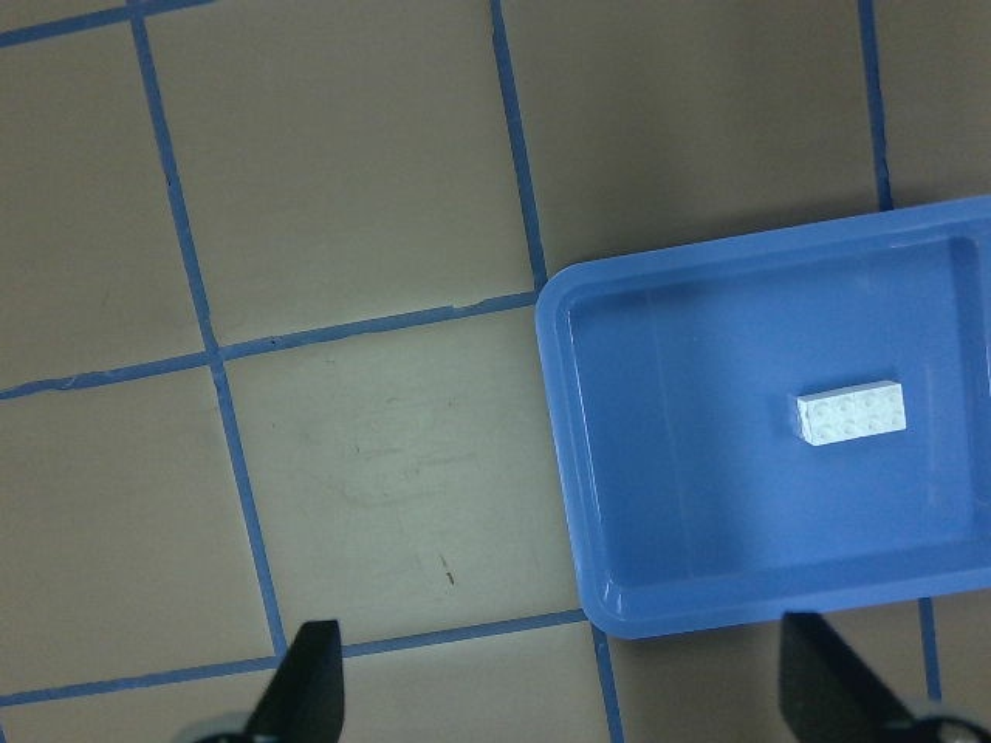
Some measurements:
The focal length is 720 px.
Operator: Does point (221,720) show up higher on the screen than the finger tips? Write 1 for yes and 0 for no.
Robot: 0
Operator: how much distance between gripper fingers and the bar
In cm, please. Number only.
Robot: 39.9
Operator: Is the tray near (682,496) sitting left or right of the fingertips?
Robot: right
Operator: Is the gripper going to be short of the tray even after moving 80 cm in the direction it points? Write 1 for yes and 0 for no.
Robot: 0
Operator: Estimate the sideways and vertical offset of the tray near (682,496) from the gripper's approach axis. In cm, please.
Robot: 11.7 to the right, 7.1 down
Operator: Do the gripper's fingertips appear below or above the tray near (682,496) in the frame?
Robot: below
